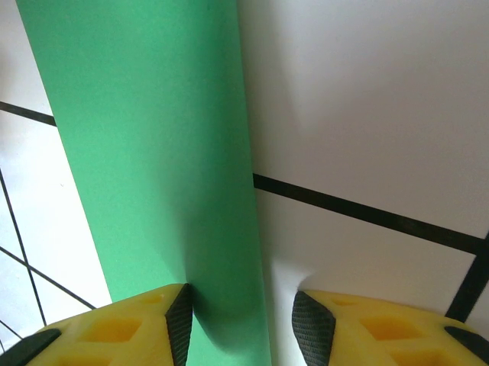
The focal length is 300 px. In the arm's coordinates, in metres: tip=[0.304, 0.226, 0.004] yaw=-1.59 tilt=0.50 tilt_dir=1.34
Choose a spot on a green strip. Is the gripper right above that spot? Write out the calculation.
Green strip: at (141, 75)
Spot straight below the gripper: (250, 297)
Error right in the picture: about -0.023 m
Error up in the picture: about 0.065 m
Picture right, in the arm's axes = (cos(yaw), sin(yaw)) = (cos(-1.59), sin(-1.59)) = (-0.019, -1.000)
Picture up, in the arm's axes = (-sin(yaw), cos(yaw)) = (1.000, -0.019)
Move = error right * picture right + error up * picture up = -0.023 * (-0.019, -1.000) + 0.065 * (1.000, -0.019) = (0.065, 0.022) m
Goal = tip + move = (0.304, 0.226) + (0.065, 0.022) = (0.369, 0.248) m
Length of the move = sqrt(0.065^2 + 0.022^2) = 0.069 m
Lined up (within 0.02 m)? 0.069 >= 0.02, so no
